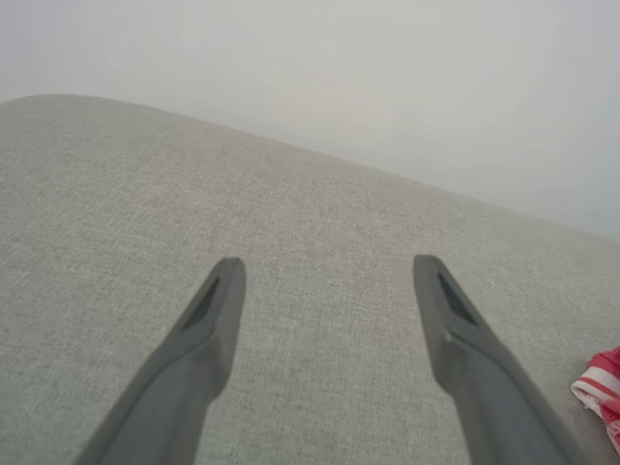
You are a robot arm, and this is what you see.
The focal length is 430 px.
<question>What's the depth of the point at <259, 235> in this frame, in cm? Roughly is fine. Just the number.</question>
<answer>30</answer>
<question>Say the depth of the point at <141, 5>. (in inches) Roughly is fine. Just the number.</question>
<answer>22</answer>
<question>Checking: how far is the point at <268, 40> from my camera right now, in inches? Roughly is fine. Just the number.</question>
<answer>23</answer>
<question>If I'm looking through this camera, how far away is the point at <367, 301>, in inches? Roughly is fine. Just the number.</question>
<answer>10</answer>
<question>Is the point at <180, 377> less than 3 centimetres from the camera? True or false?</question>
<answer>false</answer>
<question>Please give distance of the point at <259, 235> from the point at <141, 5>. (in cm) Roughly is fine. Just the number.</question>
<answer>46</answer>
